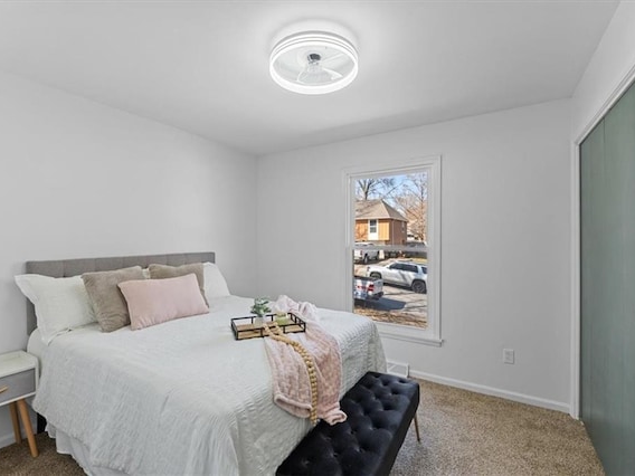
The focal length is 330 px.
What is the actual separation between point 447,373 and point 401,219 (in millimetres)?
1538

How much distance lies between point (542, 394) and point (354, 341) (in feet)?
5.81

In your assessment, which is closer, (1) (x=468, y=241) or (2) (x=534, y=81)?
(2) (x=534, y=81)

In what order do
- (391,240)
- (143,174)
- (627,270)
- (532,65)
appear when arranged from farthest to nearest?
(391,240) > (143,174) > (532,65) > (627,270)

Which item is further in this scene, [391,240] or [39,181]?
[391,240]

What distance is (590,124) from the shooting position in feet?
6.80

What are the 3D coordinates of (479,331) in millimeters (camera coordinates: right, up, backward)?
(1439, -834, -2964)

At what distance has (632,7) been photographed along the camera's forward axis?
1.45 m

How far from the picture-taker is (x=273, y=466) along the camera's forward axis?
1.34 m

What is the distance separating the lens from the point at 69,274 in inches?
93.5

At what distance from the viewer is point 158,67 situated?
2100mm

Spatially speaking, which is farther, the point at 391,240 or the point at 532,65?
the point at 391,240

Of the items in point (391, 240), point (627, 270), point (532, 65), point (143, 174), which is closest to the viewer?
point (627, 270)

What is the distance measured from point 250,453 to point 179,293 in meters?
1.47

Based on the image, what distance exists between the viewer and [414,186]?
3.34m

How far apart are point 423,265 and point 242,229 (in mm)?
2189

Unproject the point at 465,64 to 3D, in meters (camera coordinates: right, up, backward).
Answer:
(0.94, 1.11, -2.12)

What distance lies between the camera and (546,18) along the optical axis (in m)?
1.69

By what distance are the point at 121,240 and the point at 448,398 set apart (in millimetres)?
3126

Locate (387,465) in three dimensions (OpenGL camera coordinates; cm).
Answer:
(31, -101, -146)

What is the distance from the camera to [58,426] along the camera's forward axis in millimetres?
1776

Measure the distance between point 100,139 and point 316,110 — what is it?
182 cm

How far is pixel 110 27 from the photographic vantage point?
170cm
